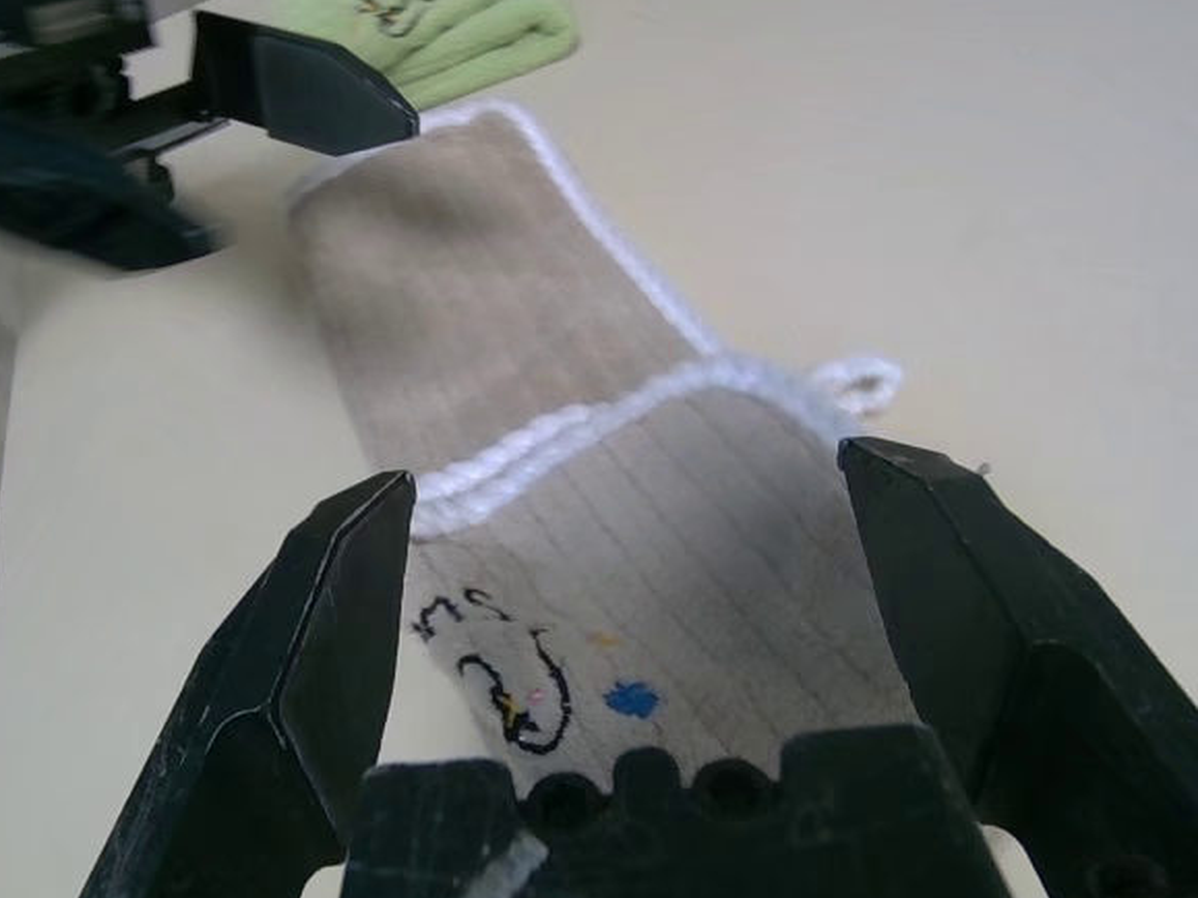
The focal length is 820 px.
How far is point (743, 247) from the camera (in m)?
0.283
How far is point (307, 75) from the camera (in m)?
0.226
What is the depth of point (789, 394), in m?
0.236
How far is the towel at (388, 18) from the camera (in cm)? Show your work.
Actual span ≈ 15.1 cm
Edge pixels: (276, 18), (572, 18)
Span in the image = 572 − 276 = 296 px
Distance = focal length × actual span / span in the image = 820 × 15.1 / 296 = 41.8 cm
